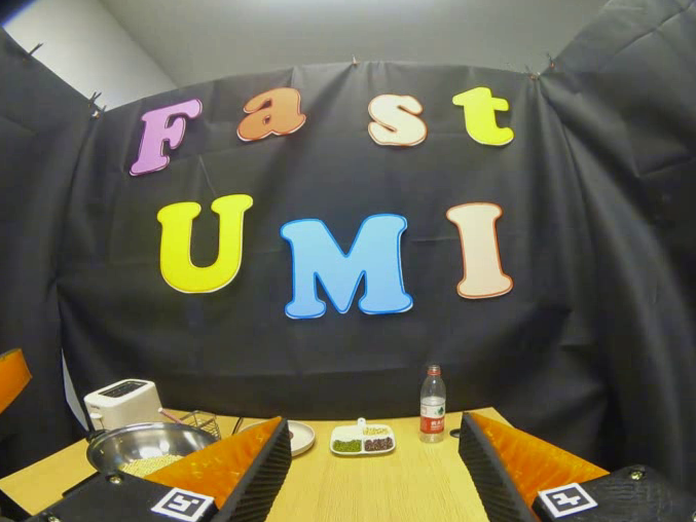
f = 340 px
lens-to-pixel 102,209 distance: 92cm
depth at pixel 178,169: 100cm
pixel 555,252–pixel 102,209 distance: 154cm
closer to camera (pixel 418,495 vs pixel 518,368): pixel 418,495
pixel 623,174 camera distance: 72cm
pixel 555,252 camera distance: 90cm
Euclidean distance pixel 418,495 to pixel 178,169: 124cm
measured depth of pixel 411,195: 99cm
